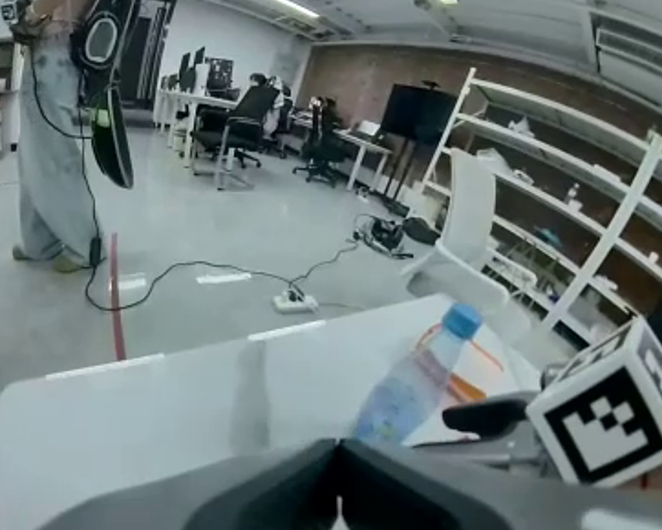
Query: Distance between the surface at x=491, y=143 and the surface at x=253, y=130 please
[A] 2707 millimetres
[B] 4077 millimetres
[C] 6141 millimetres
[D] 9249 millimetres
Result: A
Query: Estimate depth: the surface at x=244, y=269.
[A] 435 millimetres
[B] 1377 millimetres
[C] 774 millimetres
[D] 2450 millimetres
Result: B
Query: Is the surface at x=491, y=143 further back in the scene than the surface at x=461, y=251?
[A] Yes
[B] No
Result: A
Query: Does the camera see the surface at x=441, y=307 at a greater distance than the surface at x=253, y=130?
[A] No
[B] Yes
Result: A
Query: Estimate depth: the surface at x=390, y=384.
[A] 239 millimetres
[B] 542 millimetres
[C] 359 millimetres
[D] 158 millimetres
Result: A
Query: What's the range from the camera to the surface at x=430, y=351?
[A] 115 millimetres
[B] 61 millimetres
[C] 218 millimetres
Result: C
